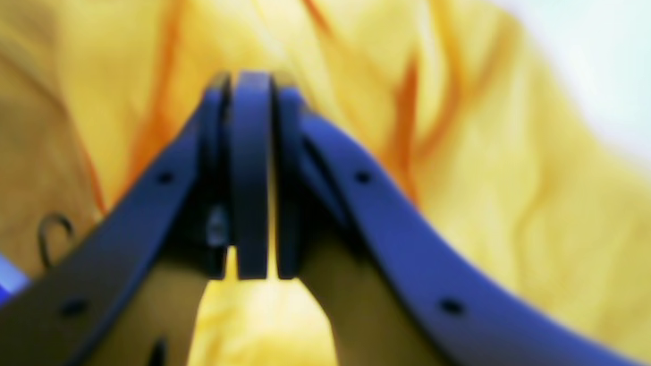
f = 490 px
[request] Depth of the point at [161, 25] from the viewer?
Options: 47.7cm | 75.1cm | 30.3cm | 19.2cm
[reply] 19.2cm
[request] Where along the depth axis is the point at [374, 115], counting from the camera?
Options: 20.7cm | 13.1cm
[reply] 20.7cm
[request] What's the range from the camera to the point at [569, 87]?
Options: 20.3cm | 10.8cm
[reply] 20.3cm
[request] From the viewpoint of this shot, is the point at [572, 234] under 50cm away?
Options: Yes | No
[reply] Yes
[request] How far away from the viewer does the point at [565, 187] sit?
Options: 44.3cm | 92.1cm | 21.3cm
[reply] 21.3cm
[request] From the camera's viewpoint, is the point at [131, 249] closer in than the point at [419, 118]?
Options: Yes | No
[reply] Yes
